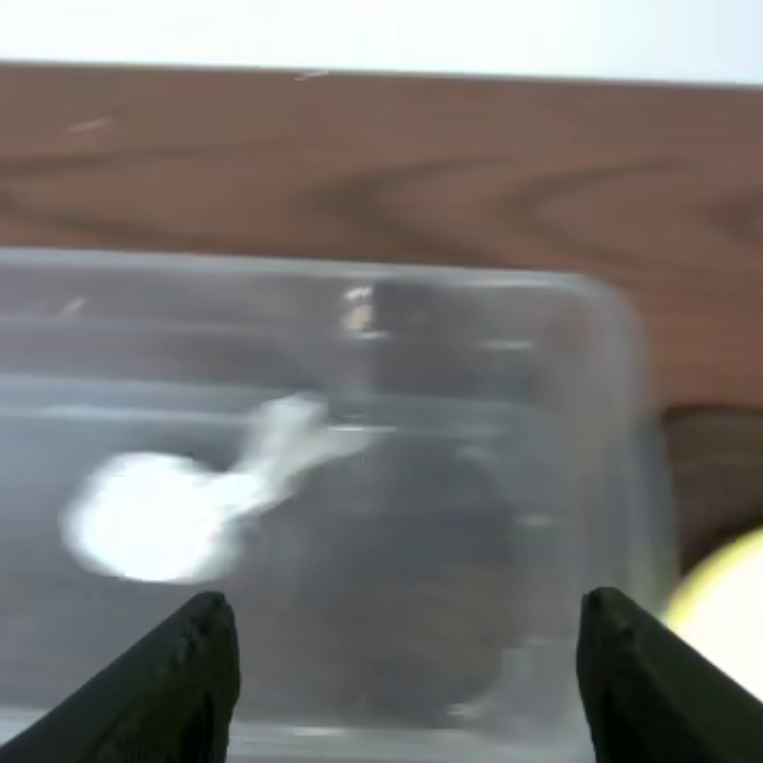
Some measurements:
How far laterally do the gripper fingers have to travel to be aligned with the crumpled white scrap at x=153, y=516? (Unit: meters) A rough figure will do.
left by 0.09
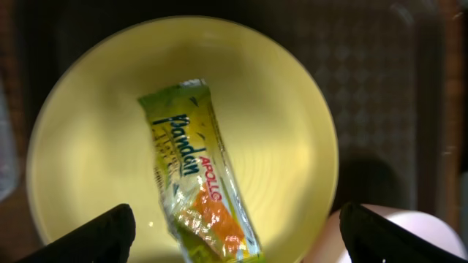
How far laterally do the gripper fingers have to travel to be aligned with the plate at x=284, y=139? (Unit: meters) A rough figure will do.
right by 0.04
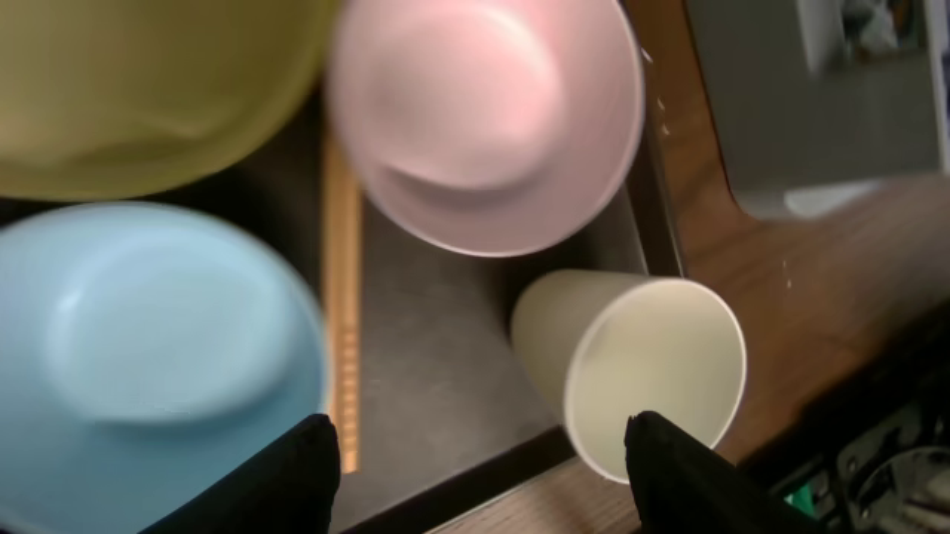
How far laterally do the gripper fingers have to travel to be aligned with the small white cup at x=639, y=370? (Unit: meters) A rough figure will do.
right by 0.07
